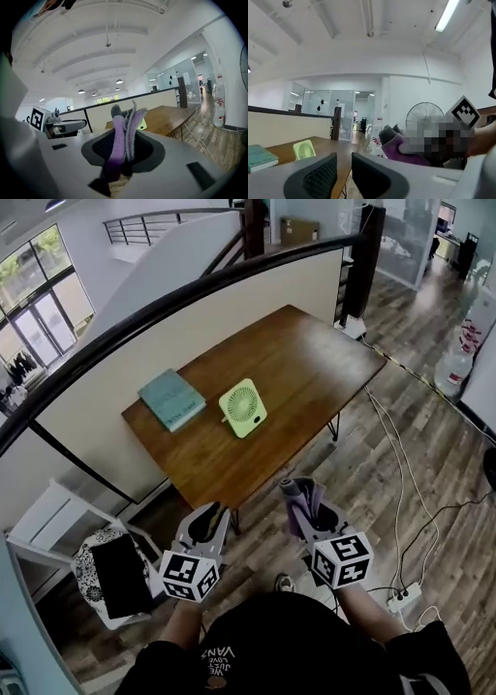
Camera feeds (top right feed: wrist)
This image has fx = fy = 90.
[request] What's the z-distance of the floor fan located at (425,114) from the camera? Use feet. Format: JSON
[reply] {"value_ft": 6.2}
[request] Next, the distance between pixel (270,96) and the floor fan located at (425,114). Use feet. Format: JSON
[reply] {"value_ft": 16.6}
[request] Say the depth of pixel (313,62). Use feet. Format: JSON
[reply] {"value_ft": 7.9}
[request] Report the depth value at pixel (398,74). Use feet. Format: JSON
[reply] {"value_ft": 7.7}
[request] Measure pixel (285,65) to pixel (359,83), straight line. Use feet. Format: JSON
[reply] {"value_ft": 10.5}
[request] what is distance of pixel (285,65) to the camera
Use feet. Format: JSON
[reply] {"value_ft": 7.8}
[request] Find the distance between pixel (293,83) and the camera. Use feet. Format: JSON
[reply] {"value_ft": 9.6}
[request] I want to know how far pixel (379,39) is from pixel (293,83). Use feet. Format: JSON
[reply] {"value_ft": 12.2}
